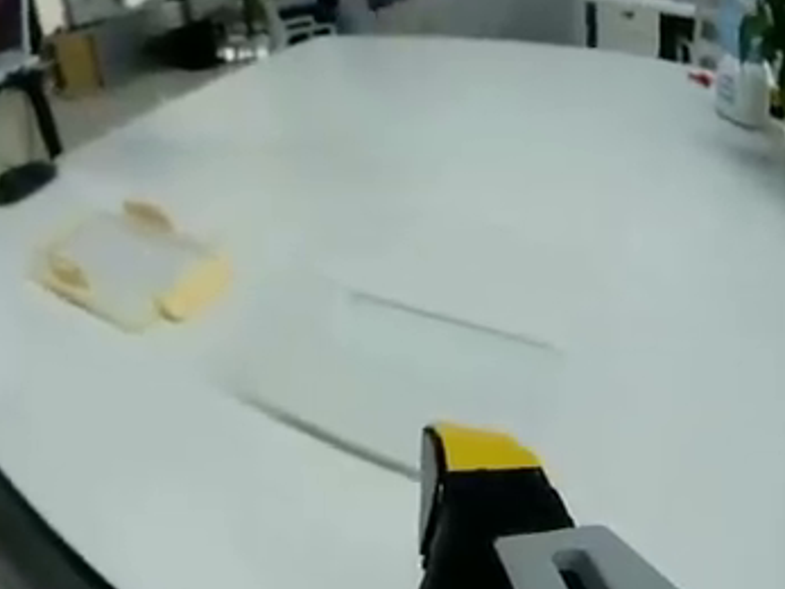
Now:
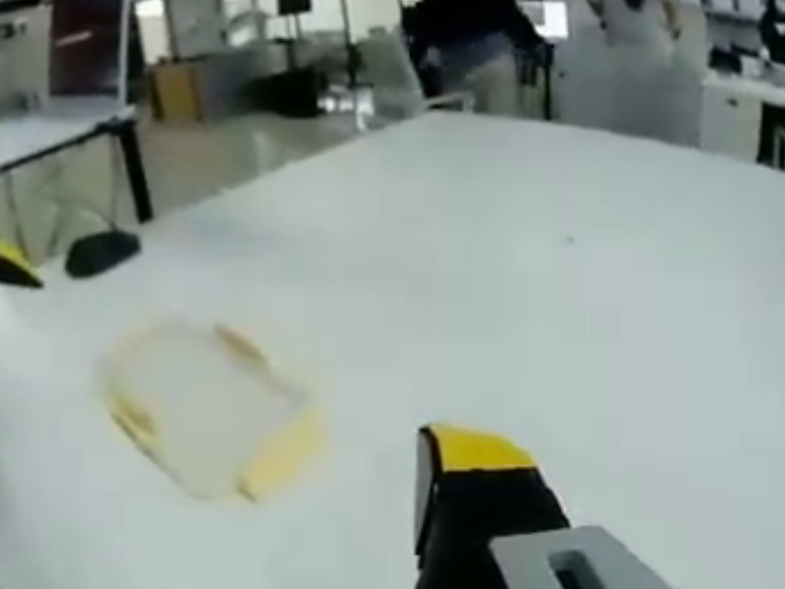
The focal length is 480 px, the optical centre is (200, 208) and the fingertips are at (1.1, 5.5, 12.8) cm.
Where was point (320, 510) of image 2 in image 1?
[234, 320]
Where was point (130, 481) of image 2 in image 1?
[67, 331]
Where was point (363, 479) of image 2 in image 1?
[268, 294]
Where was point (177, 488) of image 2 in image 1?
[110, 326]
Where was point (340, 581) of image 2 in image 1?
[260, 367]
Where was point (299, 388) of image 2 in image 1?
[211, 244]
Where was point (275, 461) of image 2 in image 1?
[193, 290]
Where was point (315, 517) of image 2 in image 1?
[231, 325]
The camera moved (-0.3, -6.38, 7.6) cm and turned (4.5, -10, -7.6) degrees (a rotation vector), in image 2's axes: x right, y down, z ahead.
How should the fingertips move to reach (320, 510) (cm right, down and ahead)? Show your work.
Same point in image 1: (234, 320)
Lens distortion: too large to triangulate
Estimated depth ≈ 22.2 cm
Right of the camera ≈ 6.6 cm
Down from the camera ≈ 16.8 cm
From the fingertips = (right, down, depth) − fingertips = (6.6, 16.8, 22.2) − (1.1, 5.5, 12.8) = (5.5, 11.3, 9.4) cm
Between the fingers? no
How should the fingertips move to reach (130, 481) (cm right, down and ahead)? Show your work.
Same point in image 1: (67, 331)
Lens distortion: too large to triangulate
Estimated depth ≈ 26.4 cm
Right of the camera ≈ -4.4 cm
Down from the camera ≈ 17.1 cm
From the fingertips = (right, down, depth) − fingertips = (-4.4, 17.1, 26.4) − (1.1, 5.5, 12.8) = (-5.5, 11.6, 13.6) cm
Between the fingers? no
